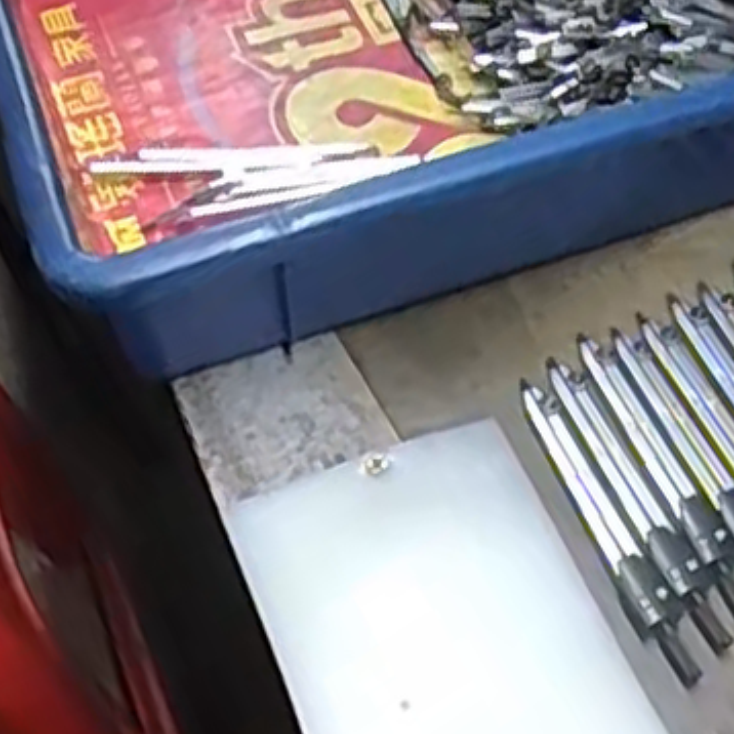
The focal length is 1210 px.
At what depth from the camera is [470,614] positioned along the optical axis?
36.3 cm

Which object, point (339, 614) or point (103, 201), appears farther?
point (103, 201)

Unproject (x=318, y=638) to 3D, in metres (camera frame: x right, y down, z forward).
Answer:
(-0.013, 0.079, 0.360)

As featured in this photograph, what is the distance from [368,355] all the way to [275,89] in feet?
0.446

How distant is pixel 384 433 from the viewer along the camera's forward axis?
1.350 ft

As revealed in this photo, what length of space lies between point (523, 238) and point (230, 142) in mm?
130

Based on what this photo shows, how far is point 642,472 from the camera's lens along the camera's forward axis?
389 mm

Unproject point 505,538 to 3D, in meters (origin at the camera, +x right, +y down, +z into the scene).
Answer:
(0.043, 0.053, 0.376)

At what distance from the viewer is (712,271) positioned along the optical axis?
44.0 centimetres

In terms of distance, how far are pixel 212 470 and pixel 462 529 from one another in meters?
0.086

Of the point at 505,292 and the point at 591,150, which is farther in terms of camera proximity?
the point at 505,292

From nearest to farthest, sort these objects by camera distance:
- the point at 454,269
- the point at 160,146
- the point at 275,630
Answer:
1. the point at 275,630
2. the point at 454,269
3. the point at 160,146

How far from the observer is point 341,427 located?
415 millimetres

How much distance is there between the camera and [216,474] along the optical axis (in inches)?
15.94

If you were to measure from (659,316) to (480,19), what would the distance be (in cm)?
15.2

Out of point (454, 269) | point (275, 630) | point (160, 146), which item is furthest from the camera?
point (160, 146)

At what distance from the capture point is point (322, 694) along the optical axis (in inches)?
13.84

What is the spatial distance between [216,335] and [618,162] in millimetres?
147

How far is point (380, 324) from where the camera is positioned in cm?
43.9

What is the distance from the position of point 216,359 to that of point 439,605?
11.9 cm

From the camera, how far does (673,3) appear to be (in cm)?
41.8

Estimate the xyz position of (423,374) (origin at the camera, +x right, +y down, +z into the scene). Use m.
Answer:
(0.020, 0.002, 0.426)
